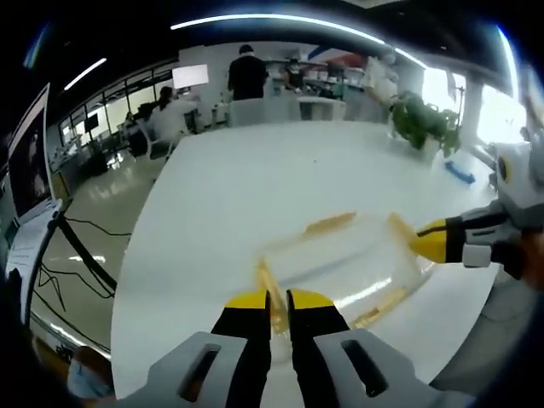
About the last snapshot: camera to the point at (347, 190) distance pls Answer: about 42.9 cm
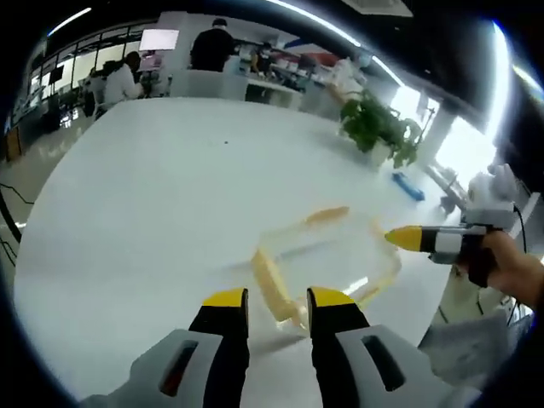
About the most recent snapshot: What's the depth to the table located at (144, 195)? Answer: about 25.7 cm
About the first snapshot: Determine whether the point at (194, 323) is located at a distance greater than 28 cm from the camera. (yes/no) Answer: no
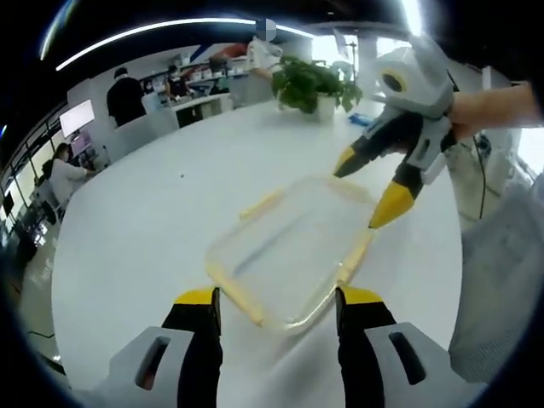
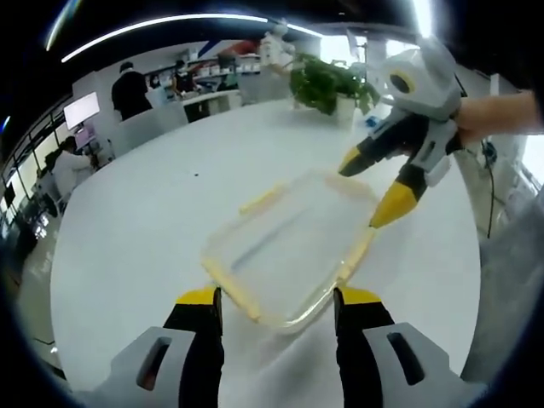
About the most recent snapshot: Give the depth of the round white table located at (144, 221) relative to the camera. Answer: about 29.9 cm
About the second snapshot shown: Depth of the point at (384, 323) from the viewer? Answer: about 18.7 cm
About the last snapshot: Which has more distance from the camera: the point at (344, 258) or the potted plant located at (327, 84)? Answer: the potted plant located at (327, 84)
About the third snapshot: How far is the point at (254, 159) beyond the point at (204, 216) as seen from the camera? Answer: about 15.7 cm
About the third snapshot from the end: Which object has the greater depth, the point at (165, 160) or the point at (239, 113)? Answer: the point at (239, 113)
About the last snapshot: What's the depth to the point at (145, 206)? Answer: about 33.8 cm
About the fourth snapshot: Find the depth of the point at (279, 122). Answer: about 72.7 cm
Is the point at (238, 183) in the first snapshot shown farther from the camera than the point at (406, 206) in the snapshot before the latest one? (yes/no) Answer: yes
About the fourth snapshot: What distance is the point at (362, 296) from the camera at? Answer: about 8.1 cm
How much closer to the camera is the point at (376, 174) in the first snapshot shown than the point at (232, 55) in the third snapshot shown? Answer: 268.5 cm
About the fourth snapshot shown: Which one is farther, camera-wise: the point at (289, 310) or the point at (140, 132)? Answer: the point at (140, 132)
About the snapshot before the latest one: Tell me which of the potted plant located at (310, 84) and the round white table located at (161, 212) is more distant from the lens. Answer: the potted plant
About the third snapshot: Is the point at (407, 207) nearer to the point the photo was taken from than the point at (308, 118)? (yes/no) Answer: yes
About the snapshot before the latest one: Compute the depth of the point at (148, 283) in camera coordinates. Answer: about 20.2 cm
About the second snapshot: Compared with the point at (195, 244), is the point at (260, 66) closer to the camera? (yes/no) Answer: no
